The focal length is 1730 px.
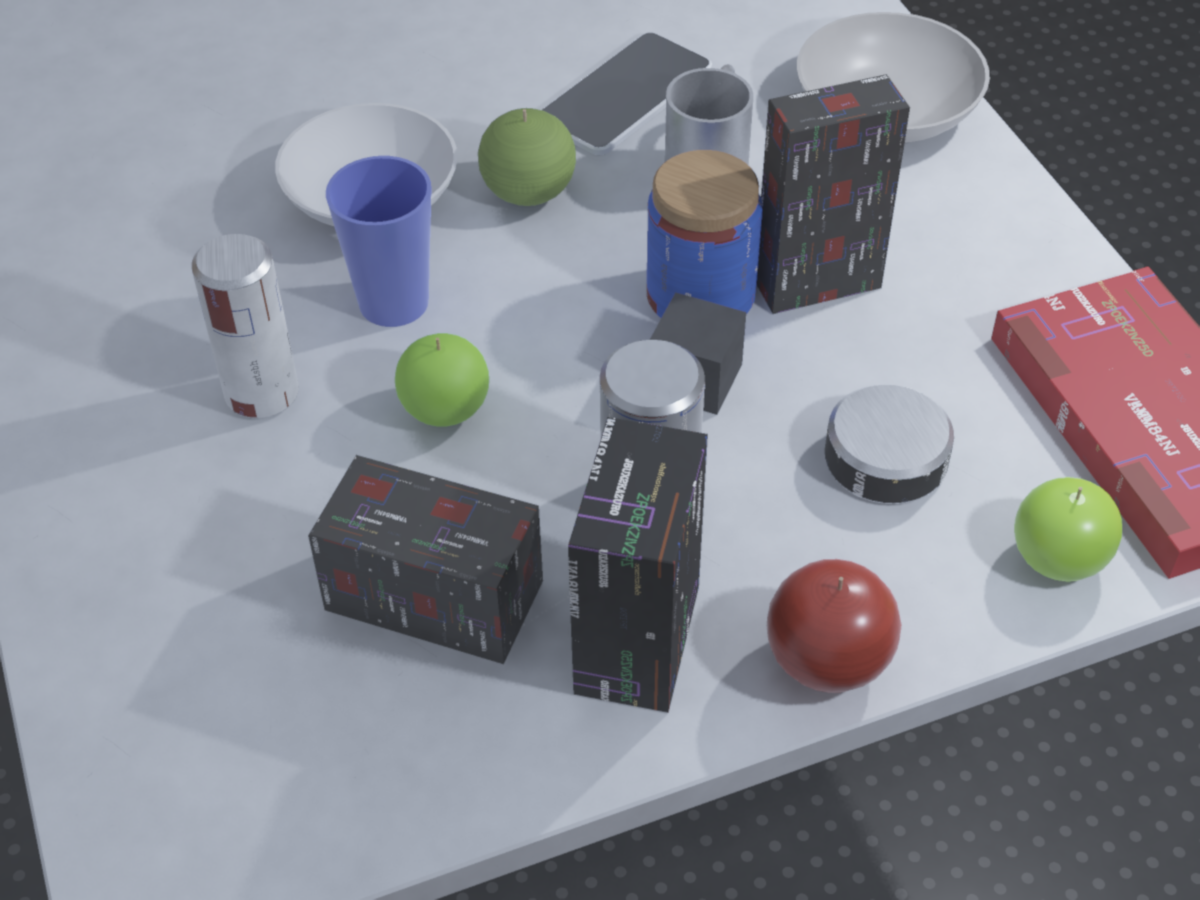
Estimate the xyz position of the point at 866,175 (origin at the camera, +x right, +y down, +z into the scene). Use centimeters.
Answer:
(18.7, -19.2, 121.5)

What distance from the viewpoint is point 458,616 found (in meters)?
1.067

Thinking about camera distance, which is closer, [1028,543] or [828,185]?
[1028,543]

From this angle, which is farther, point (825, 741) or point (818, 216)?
point (818, 216)

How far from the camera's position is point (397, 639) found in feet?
3.623

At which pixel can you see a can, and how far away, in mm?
[888, 444], 1162 mm

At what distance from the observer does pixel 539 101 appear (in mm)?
1461

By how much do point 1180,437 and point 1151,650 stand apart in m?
0.767

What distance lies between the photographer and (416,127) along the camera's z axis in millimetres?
1399

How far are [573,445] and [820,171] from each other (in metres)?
0.255

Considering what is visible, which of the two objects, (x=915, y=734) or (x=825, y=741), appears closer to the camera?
(x=825, y=741)

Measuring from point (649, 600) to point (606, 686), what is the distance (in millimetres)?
101

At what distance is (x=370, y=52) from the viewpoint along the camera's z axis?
1508 mm

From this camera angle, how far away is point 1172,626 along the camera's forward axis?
3.692 ft

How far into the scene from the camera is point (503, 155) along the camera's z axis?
4.345ft

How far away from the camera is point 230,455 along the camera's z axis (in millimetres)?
1207

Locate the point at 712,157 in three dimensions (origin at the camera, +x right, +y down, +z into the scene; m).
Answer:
(0.080, -0.209, 1.236)

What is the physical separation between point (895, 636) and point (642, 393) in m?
0.214
